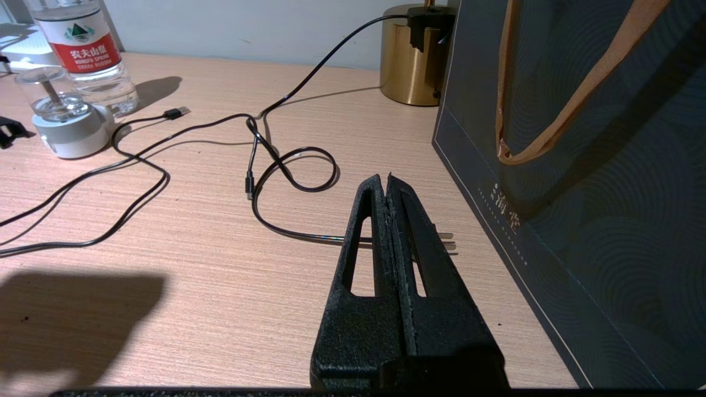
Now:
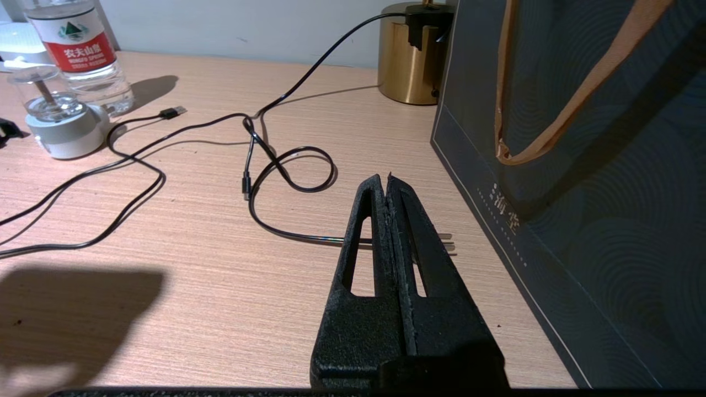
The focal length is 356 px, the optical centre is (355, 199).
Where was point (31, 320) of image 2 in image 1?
[38, 316]
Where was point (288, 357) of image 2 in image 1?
[291, 354]
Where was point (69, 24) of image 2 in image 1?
[76, 25]
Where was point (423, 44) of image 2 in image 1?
[425, 45]
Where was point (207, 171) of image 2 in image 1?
[211, 171]
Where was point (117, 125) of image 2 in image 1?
[121, 125]
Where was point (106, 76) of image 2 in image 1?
[111, 77]
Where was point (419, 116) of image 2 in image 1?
[421, 117]
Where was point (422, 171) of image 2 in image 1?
[424, 171]
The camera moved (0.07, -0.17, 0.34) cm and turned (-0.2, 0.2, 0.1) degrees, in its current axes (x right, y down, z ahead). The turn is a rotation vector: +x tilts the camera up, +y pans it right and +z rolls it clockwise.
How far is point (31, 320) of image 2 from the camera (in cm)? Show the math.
Match in image 1: (38, 316)
Lens distortion: small
Without the rotation = (38, 316) rotated by (0.2, -0.2, -0.1) degrees = (36, 316)
Shift in x = 36 - 31 = 5 px, too small to triangulate
Depth by eye ~ 25.6 cm
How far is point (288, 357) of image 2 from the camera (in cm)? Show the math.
Match in image 1: (291, 354)
Lens distortion: small
Without the rotation = (291, 354) rotated by (0.2, -0.2, -0.1) degrees = (290, 353)
Shift in y = 353 - 357 = -4 px, too small to triangulate
Depth by eye ~ 24.2 cm
